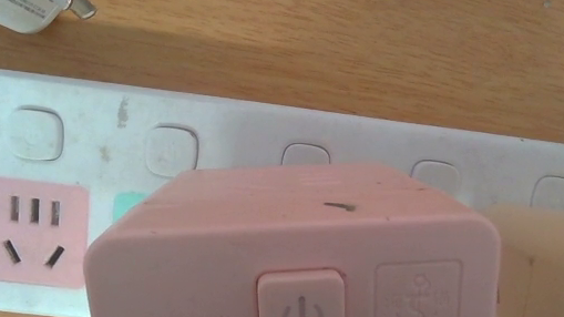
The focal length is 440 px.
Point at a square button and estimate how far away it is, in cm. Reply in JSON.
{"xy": [301, 304], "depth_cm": 6.1}
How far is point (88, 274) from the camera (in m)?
0.059
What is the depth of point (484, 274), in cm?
6.4
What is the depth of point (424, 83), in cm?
16.5
